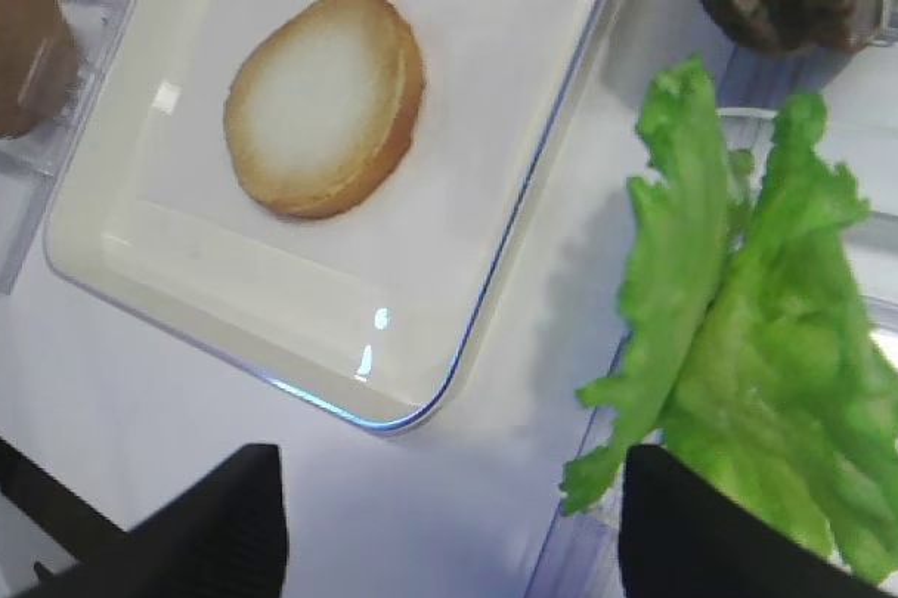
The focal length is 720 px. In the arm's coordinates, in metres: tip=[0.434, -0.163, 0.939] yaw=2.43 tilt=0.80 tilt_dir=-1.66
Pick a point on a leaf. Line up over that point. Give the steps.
Leaf: at (689, 214)
Where the gripper would land: (658, 495)
Offset right in the picture ~ 0.037 m
Offset up in the picture ~ 0.048 m
Picture right, in the arm's axes = (cos(yaw), sin(yaw)) = (cos(2.43), sin(2.43)) = (-0.757, 0.653)
Picture up, in the arm's axes = (-sin(yaw), cos(yaw)) = (-0.653, -0.757)
Move = offset right * picture right + offset up * picture up = 0.037 * (-0.757, 0.653) + 0.048 * (-0.653, -0.757) = (-0.059, -0.012) m
Target = tip + move = (0.434, -0.163) + (-0.059, -0.012) = (0.375, -0.175) m
Distance to move = sqrt((-0.059)**2 + (-0.012)**2) = 0.060 m
Lined up already (within 0.02 m)? 0.060 >= 0.02, so no
